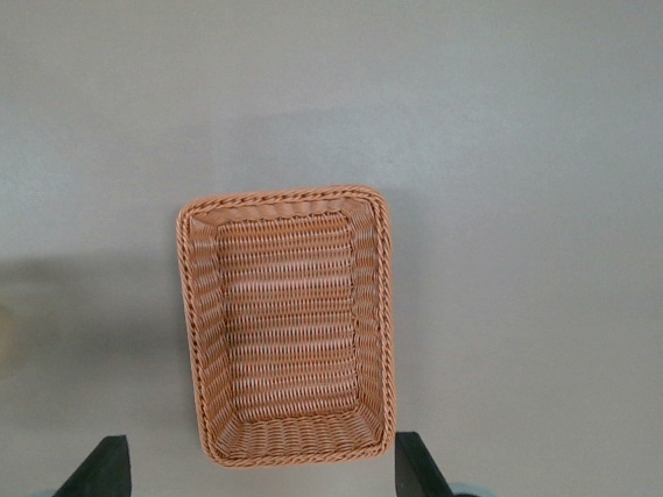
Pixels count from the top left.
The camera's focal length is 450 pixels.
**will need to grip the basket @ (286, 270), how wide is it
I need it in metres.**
0.241

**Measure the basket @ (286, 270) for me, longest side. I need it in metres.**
0.339

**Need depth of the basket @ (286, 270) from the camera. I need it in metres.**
0.586

